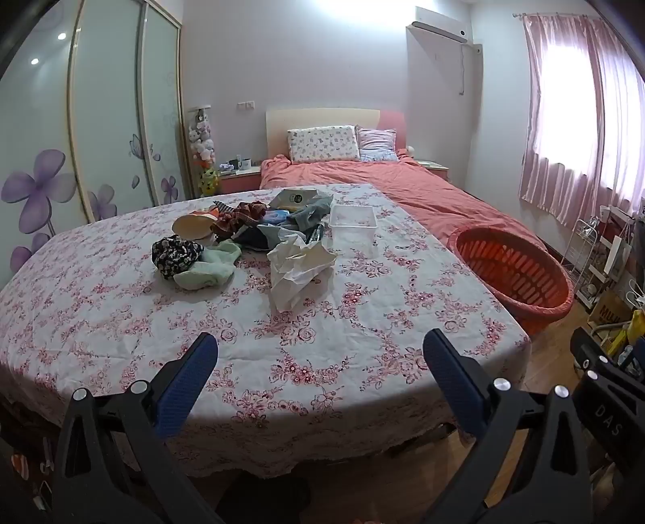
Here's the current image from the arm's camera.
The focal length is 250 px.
**Question:** Is the spot at (471, 170) nearer the camera than the flowered cloth located at (322, 342) is? (yes/no)
Write "NOT_FOUND" for anything that's not in the picture.
**Answer:** no

**Question:** Compute the depth of the table located at (121, 321) in camera coordinates. Write "NOT_FOUND" for anything that's not in the picture.
**Answer:** 229 mm

**Question:** Distance from camera: which is greater, the spot at (412, 429) or the spot at (410, 80)?
**Answer:** the spot at (410, 80)

**Question:** Estimate the true distance between the spot at (503, 205) and the spot at (110, 225).
**Answer:** 3393 mm

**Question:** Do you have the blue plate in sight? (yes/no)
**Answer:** no

